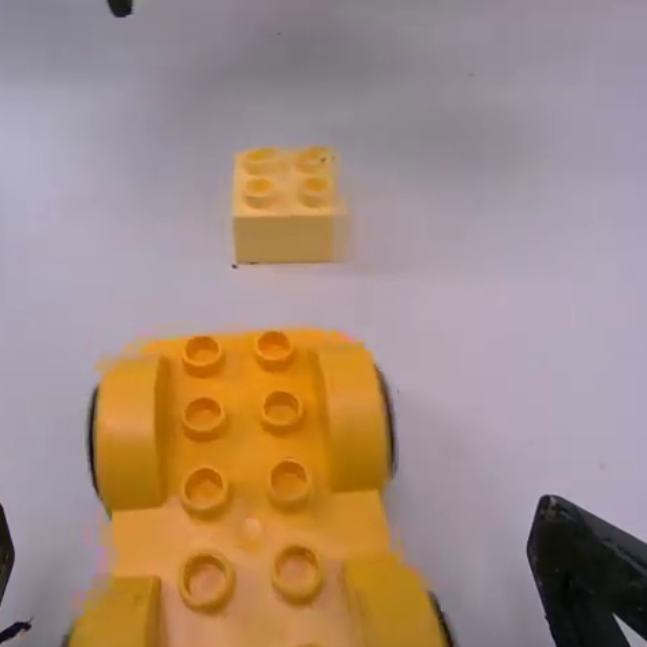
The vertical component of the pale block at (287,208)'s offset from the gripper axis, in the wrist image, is 37 mm up.
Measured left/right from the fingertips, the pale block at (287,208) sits 5 mm to the right.
